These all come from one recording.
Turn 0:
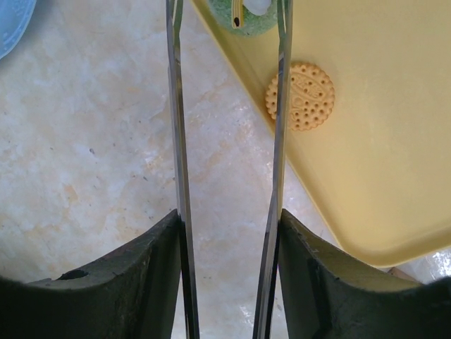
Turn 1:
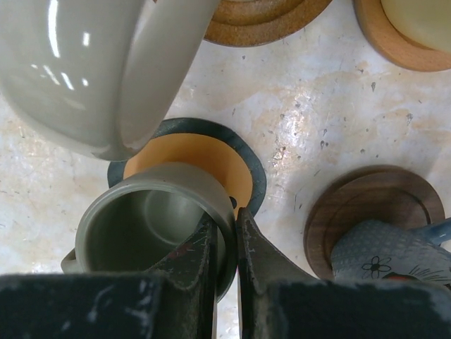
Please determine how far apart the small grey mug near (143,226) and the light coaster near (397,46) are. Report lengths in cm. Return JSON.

{"result_cm": 16.2}

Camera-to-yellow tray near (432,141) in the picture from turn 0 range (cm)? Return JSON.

{"result_cm": 21.2}

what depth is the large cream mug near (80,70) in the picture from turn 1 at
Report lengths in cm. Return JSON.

{"result_cm": 4.1}

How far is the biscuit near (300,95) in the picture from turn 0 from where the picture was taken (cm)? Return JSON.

{"result_cm": 21.5}

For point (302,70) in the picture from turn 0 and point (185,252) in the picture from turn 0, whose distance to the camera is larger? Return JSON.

{"result": "point (302,70) in the picture from turn 0"}

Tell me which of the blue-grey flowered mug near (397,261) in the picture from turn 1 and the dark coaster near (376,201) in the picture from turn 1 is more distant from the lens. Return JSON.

{"result": "dark coaster"}

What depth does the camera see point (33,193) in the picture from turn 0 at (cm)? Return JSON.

{"result_cm": 32.5}

